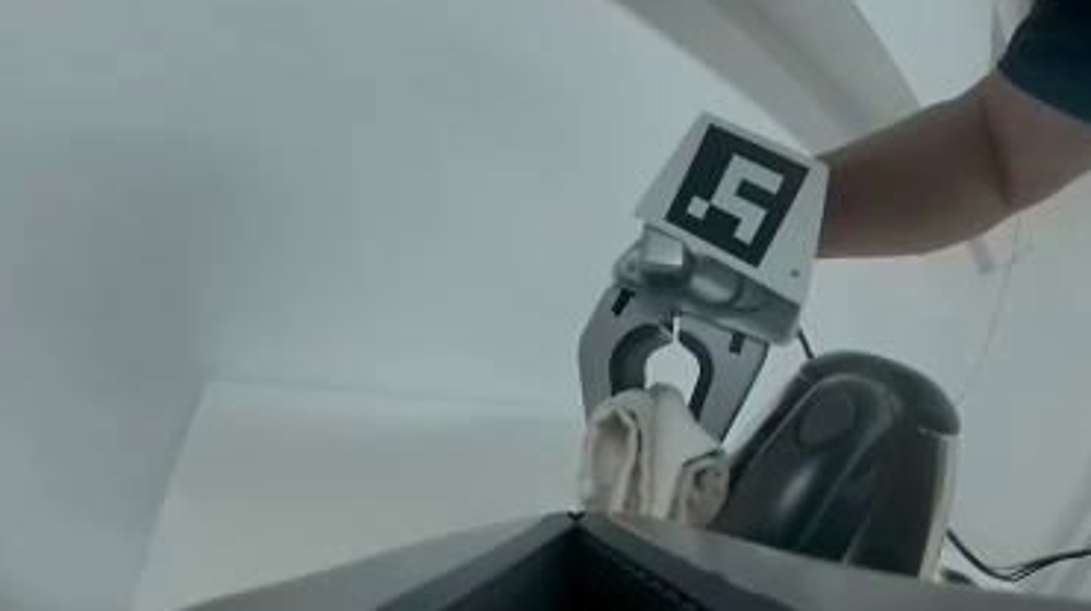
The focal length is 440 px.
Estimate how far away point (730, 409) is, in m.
0.231
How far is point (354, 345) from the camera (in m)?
0.446
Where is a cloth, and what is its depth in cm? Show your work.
Pixel: (654, 450)
Endpoints: (582, 441), (728, 461)
Size in pixels = √((728 - 582)² + (461 - 441)²) = 147 px
True size ≈ 6.8 cm
Distance from the camera = focal length · true size / size in pixels = 440 · 6.8 / 147 = 20.4 cm
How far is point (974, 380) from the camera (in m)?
1.444
